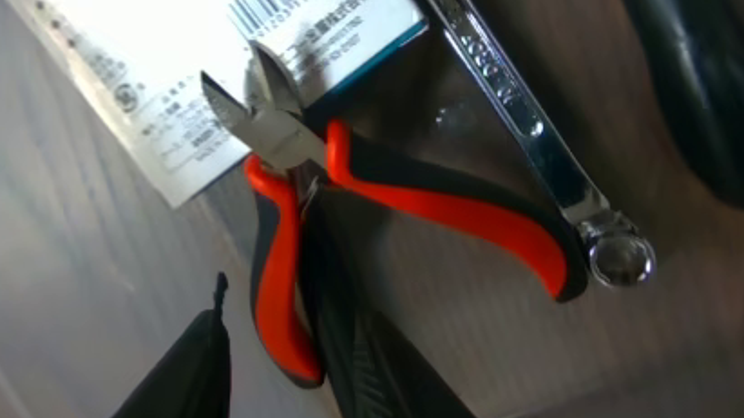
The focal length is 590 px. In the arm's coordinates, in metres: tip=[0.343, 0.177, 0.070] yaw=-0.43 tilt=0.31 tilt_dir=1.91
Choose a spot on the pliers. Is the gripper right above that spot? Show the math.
Pliers: at (301, 161)
Spot straight below the gripper: (351, 203)
Gap right in the picture ≈ -0.007 m
Gap up in the picture ≈ 0.021 m
Picture right, in the arm's axes = (cos(yaw), sin(yaw)) = (cos(-0.43), sin(-0.43)) = (0.909, -0.417)
Picture up, in the arm's axes = (-sin(yaw), cos(yaw)) = (0.417, 0.909)
Move = gap right · picture right + gap up · picture up = -0.007 · (0.909, -0.417) + 0.021 · (0.417, 0.909) = (0.002, 0.022) m
Target = tip + move = (0.343, 0.177) + (0.002, 0.022) = (0.345, 0.199) m
Length of the move = √(0.002² + 0.022²) = 0.022 m
Lined up (within 0.02 m)? 0.022 ≥ 0.02, so no
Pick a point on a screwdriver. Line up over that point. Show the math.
Screwdriver: at (719, 87)
Spot straight below the gripper: (351, 203)
Gap right in the picture ≈ 0.082 m
Gap up in the picture ≈ 0.039 m
Picture right, in the arm's axes = (cos(yaw), sin(yaw)) = (cos(-0.43), sin(-0.43)) = (0.909, -0.417)
Picture up, in the arm's axes = (-sin(yaw), cos(yaw)) = (0.417, 0.909)
Move = gap right · picture right + gap up · picture up = 0.082 · (0.909, -0.417) + 0.039 · (0.417, 0.909) = (0.091, 0.001) m
Target = tip + move = (0.343, 0.177) + (0.091, 0.001) = (0.434, 0.178) m
Length of the move = √(0.091² + 0.001²) = 0.091 m
Lined up before moving (within 0.02 m)? 0.091 ≥ 0.02, so no
